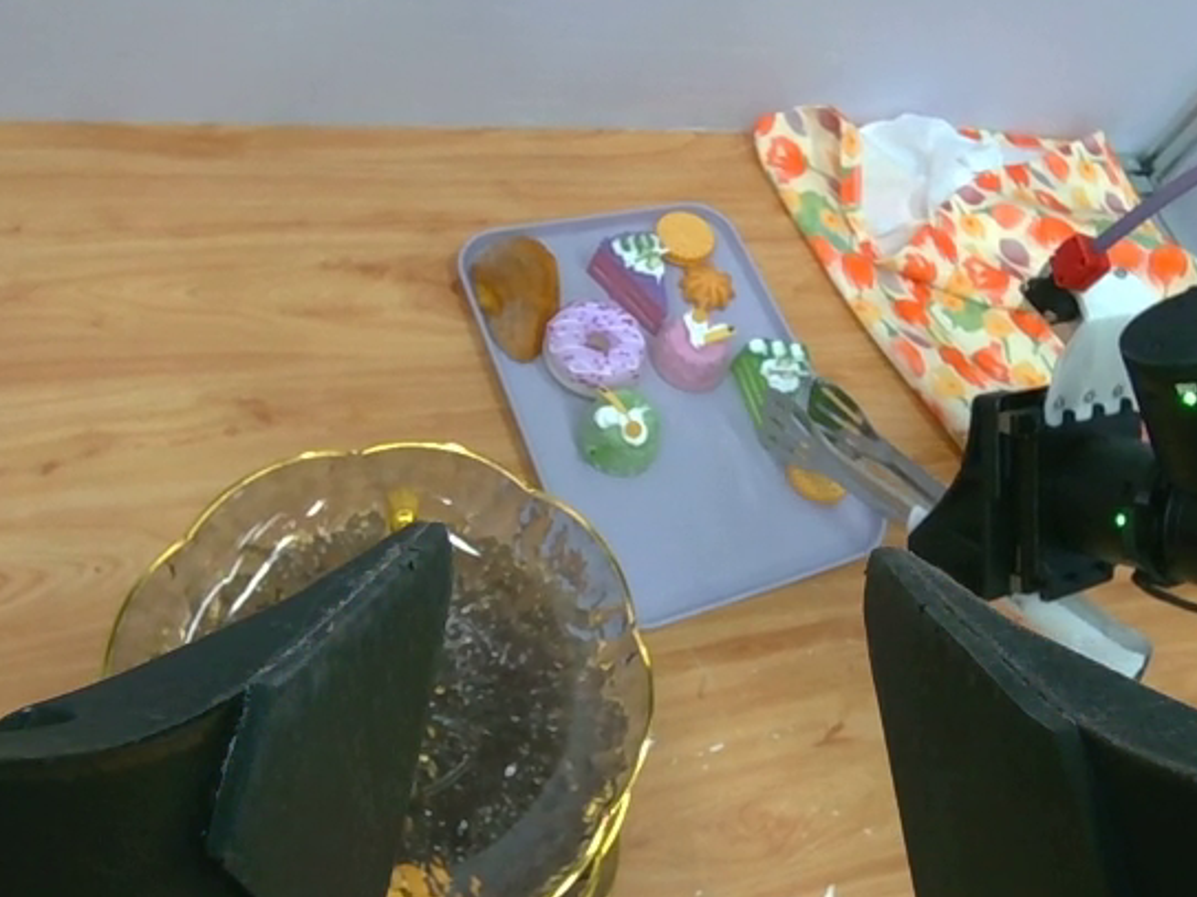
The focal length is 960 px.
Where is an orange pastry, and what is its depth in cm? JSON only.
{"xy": [516, 269], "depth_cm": 66.2}
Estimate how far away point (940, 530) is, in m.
0.495
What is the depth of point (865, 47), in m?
0.767
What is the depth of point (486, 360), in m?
0.638
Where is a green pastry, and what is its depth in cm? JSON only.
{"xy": [620, 428], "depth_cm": 59.7}
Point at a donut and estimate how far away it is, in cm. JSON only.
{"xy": [594, 331], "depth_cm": 63.5}
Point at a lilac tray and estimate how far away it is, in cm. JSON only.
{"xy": [710, 530], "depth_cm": 61.7}
